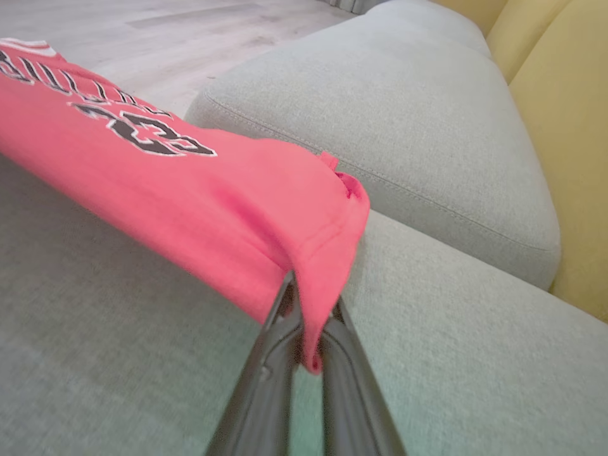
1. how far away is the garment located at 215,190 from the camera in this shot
That's 155 mm.
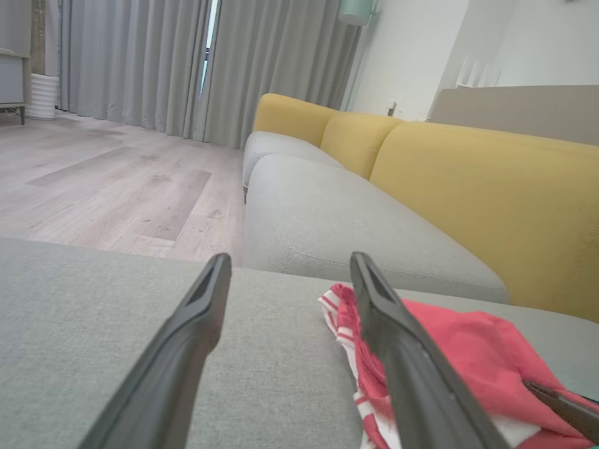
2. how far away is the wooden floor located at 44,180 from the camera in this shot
That's 1348 mm.
